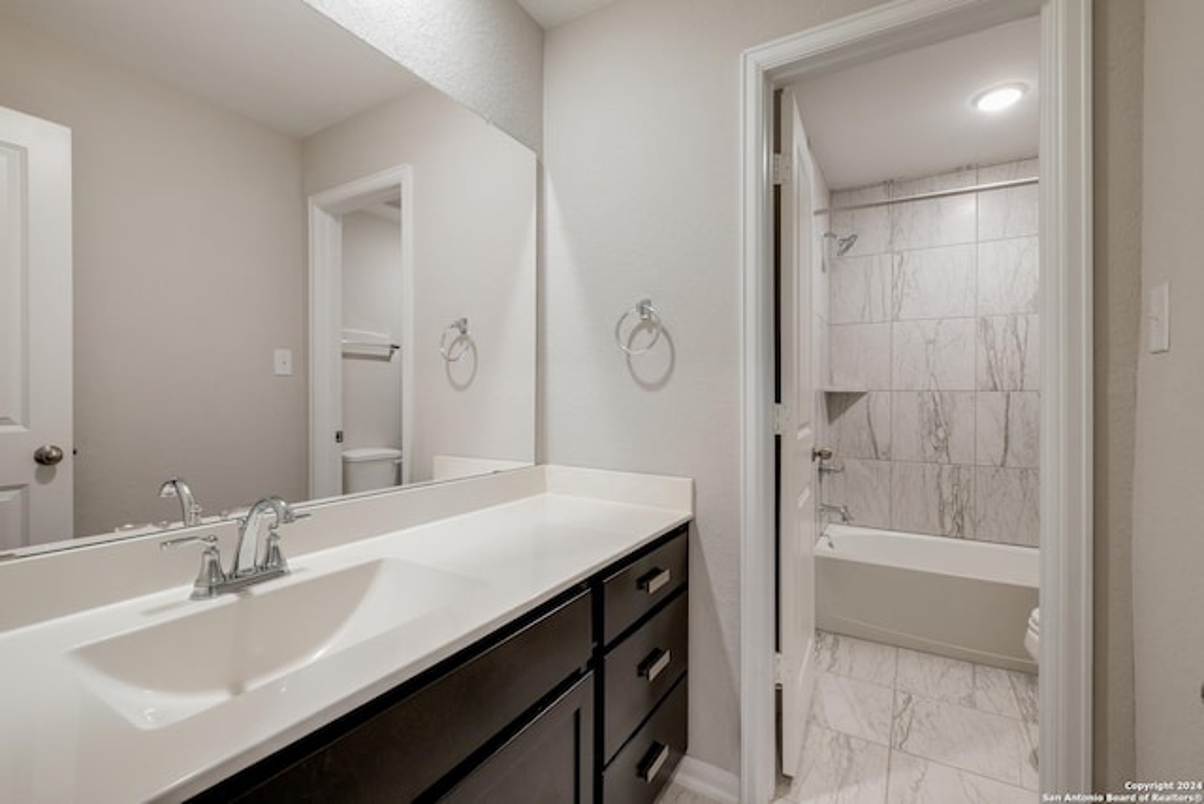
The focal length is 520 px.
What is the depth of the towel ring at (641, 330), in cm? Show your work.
Opposite edges: (615, 340), (660, 318)
Physical size ≈ 15.4 cm
Apparent size = sqrt((660 - 615)^2 + (340 - 318)^2) = 50 px
Depth = focal length * physical size / apparent size = 520 * 15.4 / 50 = 160.2 cm
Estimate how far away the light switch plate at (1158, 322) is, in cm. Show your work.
Opposite edges: (1158, 284), (1158, 353)
Physical size ≈ 13.2 cm
Apparent size = 353 - 284 = 69 px
Depth = focal length * physical size / apparent size = 520 * 13.2 / 69 = 99.5 cm
